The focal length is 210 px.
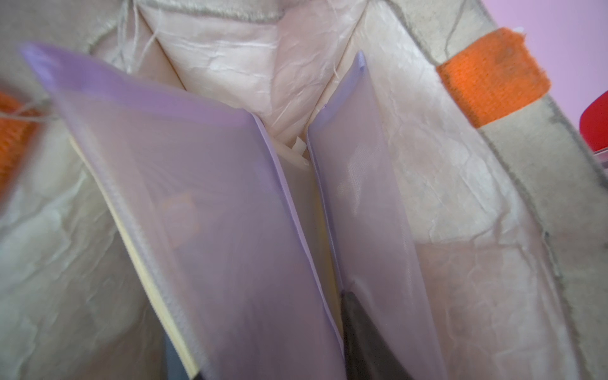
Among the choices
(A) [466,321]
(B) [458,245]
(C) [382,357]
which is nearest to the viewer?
(C) [382,357]

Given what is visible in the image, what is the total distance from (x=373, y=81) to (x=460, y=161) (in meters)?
0.072

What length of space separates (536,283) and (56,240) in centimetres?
22.1

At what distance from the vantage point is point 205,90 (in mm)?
129

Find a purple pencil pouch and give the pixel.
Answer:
(203, 203)

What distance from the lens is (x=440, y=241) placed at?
0.157m

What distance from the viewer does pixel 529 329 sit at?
104 mm

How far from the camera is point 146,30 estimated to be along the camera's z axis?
0.296 feet

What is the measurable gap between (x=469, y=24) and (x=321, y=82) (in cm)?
9.5

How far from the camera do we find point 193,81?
0.122m

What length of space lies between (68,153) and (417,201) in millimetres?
194

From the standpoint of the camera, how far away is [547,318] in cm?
10.1

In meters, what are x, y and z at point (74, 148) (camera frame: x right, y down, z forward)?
(-0.087, -0.014, 0.082)

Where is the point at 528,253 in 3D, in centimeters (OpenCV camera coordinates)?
(12.3, 3.4, 11.4)

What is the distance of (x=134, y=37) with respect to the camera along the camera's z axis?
8.8cm

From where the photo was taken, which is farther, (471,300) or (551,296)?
(471,300)

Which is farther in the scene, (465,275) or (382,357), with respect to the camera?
(465,275)

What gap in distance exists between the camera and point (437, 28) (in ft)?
0.364
